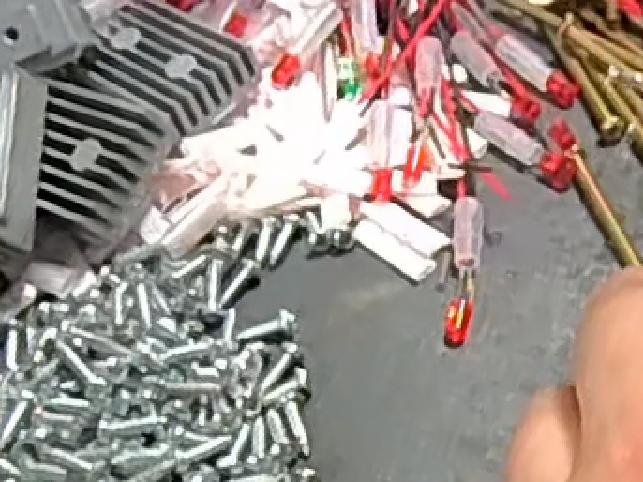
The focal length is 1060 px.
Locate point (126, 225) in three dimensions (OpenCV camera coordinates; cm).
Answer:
(-4.5, -0.3, 25.3)

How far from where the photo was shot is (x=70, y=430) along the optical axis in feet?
0.72

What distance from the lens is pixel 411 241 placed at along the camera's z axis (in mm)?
252

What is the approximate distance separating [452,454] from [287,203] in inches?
2.97

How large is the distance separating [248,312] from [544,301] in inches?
2.66

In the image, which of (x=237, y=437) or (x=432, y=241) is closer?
(x=237, y=437)

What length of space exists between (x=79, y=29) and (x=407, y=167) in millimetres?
88

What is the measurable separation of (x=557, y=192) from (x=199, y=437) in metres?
0.11

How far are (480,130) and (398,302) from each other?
5.8cm

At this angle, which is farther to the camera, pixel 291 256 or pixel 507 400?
pixel 291 256

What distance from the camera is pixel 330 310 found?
24.2 cm

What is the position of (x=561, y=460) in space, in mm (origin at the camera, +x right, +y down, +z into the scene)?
(35, 32, 150)

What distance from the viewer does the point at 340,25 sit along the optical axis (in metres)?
0.29

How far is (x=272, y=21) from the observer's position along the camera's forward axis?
0.29m

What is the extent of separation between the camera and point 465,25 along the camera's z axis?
300 mm

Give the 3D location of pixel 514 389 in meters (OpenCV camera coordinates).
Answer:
(0.042, 0.032, 0.225)

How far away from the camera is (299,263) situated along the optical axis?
0.825 ft

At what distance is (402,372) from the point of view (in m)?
0.23

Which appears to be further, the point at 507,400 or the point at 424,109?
the point at 424,109

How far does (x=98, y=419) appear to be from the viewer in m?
0.22

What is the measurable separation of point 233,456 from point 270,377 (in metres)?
0.02
